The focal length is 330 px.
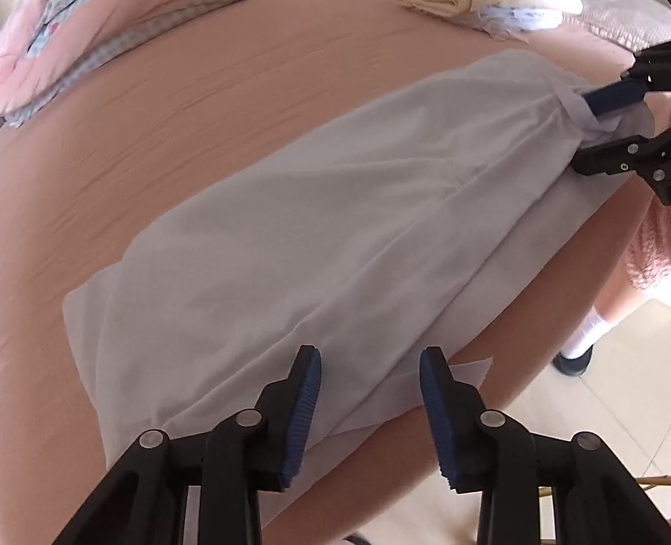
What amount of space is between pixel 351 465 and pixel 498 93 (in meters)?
0.22

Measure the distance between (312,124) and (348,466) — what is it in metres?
0.21

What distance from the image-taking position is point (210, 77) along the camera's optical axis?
1.018 ft

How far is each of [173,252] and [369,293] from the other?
0.332ft

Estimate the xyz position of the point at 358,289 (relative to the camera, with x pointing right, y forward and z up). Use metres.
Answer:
(0.009, 0.126, -0.007)

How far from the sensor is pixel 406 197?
15.0 centimetres

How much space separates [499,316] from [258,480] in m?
0.12

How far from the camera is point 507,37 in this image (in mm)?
282

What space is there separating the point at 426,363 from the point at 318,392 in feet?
0.12

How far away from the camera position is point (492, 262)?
0.13 m

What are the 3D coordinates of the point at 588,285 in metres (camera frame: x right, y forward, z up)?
(0.127, 0.132, -0.007)

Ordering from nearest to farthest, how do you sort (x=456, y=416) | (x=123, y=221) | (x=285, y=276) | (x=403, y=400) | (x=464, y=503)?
(x=456, y=416)
(x=403, y=400)
(x=285, y=276)
(x=123, y=221)
(x=464, y=503)

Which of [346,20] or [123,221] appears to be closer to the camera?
[123,221]

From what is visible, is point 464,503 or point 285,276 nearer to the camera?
point 285,276

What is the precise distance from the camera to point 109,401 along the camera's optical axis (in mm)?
121

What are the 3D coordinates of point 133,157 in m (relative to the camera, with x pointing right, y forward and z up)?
(-0.187, 0.252, 0.103)

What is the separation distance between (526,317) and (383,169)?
0.323 feet

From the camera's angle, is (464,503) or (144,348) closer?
(144,348)

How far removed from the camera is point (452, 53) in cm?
26.6

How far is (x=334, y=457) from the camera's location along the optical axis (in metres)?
0.11

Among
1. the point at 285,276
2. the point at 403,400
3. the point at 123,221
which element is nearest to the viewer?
the point at 403,400

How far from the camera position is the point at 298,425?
0.08 metres

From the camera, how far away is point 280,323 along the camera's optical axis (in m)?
0.13
